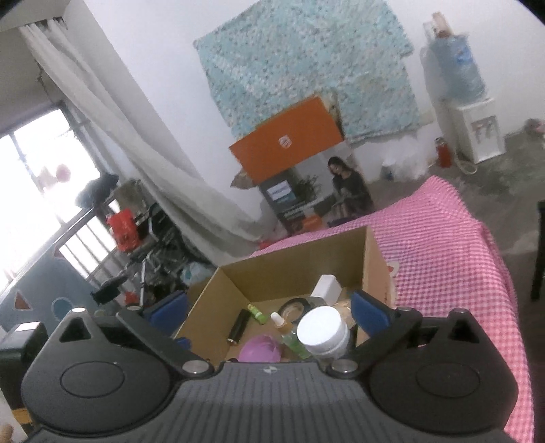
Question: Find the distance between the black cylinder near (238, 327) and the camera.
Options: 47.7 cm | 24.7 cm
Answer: 47.7 cm

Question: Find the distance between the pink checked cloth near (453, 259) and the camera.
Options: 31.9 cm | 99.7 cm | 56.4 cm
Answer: 31.9 cm

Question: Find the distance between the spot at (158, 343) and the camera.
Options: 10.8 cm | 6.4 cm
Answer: 6.4 cm

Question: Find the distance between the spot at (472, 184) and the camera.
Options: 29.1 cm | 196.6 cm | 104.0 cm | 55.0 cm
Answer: 104.0 cm

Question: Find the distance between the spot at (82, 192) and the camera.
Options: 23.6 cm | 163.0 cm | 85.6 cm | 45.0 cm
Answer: 163.0 cm

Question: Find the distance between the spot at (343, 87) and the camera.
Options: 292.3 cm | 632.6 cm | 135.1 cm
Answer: 135.1 cm

